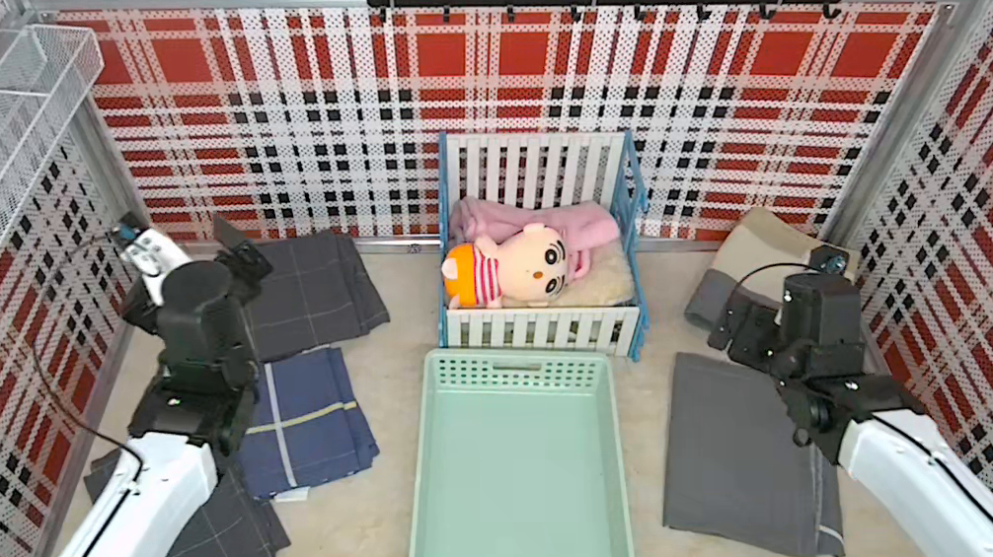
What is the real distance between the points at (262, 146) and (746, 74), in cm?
73.6
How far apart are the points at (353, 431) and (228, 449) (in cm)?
41.1
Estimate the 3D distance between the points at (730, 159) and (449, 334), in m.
0.55
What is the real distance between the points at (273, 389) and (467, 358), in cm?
28.5
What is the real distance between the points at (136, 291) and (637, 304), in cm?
66.8
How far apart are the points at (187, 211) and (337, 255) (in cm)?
27.8
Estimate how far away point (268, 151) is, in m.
1.15
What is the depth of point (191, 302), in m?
0.57
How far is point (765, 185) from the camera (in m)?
1.20
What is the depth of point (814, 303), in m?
0.64
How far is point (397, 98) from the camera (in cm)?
107.2
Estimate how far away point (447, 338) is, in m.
1.05
